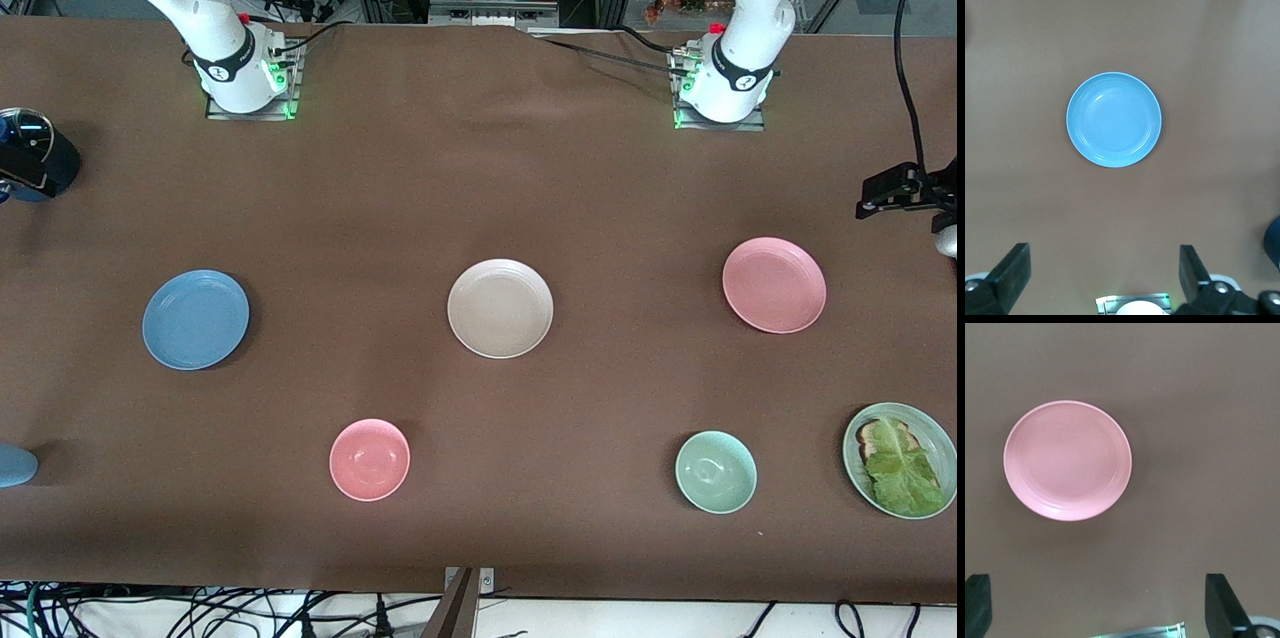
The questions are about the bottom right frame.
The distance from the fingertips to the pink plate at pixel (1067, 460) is 43.5 cm.
